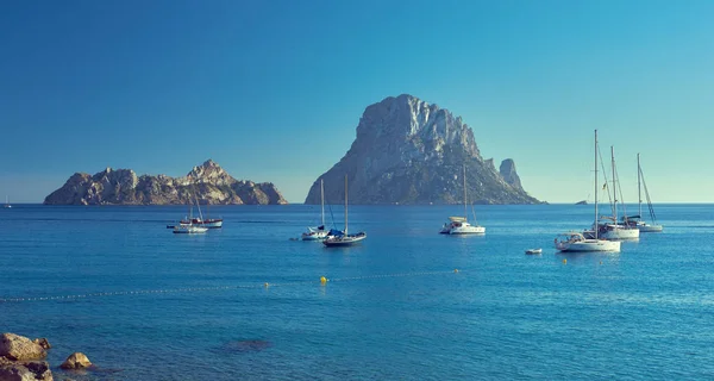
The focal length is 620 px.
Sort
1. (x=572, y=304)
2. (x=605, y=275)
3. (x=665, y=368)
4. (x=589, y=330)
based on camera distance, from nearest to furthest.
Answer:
(x=665, y=368), (x=589, y=330), (x=572, y=304), (x=605, y=275)

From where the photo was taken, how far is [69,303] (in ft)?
182

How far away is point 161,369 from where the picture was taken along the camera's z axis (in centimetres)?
3569

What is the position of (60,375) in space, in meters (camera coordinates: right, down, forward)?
(-16.31, 10.17, 33.91)

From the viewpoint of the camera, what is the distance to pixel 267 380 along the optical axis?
3375 centimetres

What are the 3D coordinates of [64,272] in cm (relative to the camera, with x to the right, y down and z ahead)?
(-3642, 1016, 7694)

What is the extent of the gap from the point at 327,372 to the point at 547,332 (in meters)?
17.5

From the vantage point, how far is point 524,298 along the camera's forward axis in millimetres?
57938

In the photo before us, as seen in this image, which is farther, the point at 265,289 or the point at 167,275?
the point at 167,275

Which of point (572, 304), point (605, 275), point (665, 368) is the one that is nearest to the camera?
point (665, 368)

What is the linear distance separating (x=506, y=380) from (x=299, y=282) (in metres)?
37.0

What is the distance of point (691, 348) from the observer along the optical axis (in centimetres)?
4000

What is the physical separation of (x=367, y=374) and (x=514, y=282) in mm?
37184

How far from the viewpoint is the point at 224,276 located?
73312mm

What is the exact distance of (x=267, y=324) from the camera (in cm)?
4653

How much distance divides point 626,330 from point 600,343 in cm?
505

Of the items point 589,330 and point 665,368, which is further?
point 589,330

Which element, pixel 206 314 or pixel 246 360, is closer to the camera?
pixel 246 360

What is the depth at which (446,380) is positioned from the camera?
112 ft

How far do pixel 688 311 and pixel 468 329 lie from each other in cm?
2059

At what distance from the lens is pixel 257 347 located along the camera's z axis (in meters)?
40.1

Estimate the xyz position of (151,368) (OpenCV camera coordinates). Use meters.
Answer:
(-11.93, 10.34, 35.88)

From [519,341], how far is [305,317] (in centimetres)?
1685
